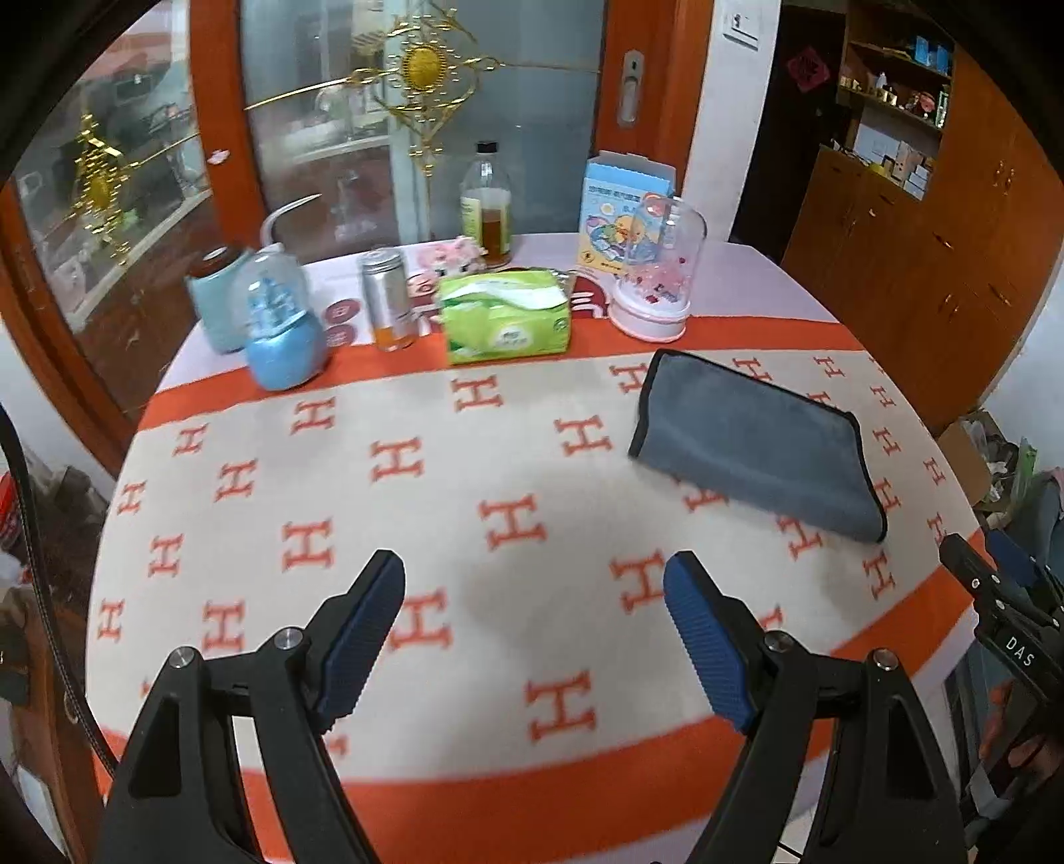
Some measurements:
Would you say the green tissue pack is narrower than 0.3 m? Return JSON.

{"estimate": true}

Along the camera's axes, how far is it from the metal can at <386, 292> to the green tissue pack at <515, 313> in each of left/right, up/down and forward/back? In m, please. Use signs: + is right and down and forward. Return JSON.

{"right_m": 0.141, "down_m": 0.030, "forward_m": 0.004}

